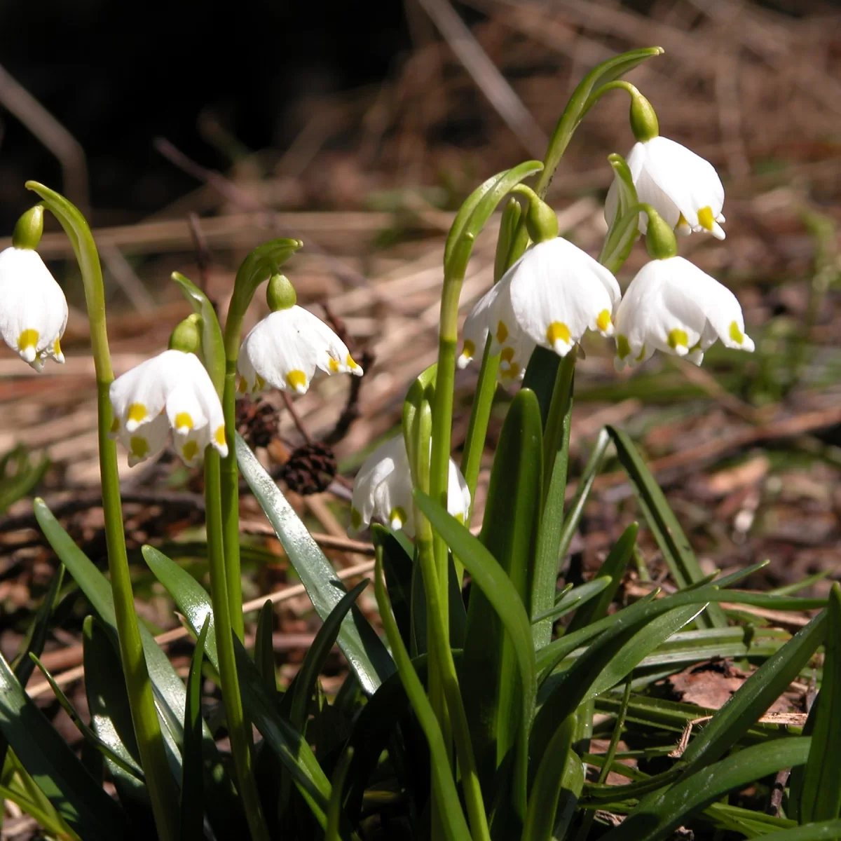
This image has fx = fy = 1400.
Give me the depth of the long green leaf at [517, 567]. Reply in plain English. It's about 25.2 cm away.
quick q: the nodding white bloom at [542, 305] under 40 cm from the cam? yes
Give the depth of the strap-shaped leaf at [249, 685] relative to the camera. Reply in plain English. 26.0 cm or so.
